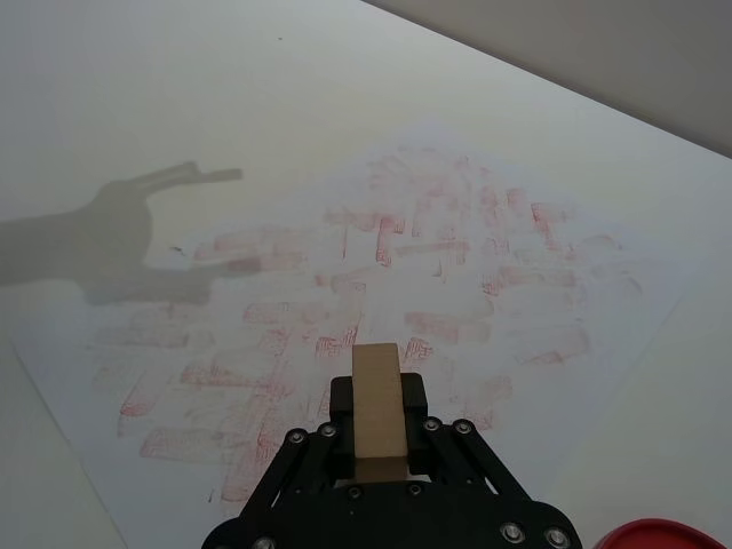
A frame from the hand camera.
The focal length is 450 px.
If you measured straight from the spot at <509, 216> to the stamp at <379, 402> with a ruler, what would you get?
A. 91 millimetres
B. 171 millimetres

B

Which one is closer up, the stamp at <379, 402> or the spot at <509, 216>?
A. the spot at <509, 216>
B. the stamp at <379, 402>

B

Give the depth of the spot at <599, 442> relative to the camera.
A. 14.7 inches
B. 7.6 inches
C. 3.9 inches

B

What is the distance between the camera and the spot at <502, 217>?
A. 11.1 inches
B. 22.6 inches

A

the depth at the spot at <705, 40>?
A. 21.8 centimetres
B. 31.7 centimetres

B

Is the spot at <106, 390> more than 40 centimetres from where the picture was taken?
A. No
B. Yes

A

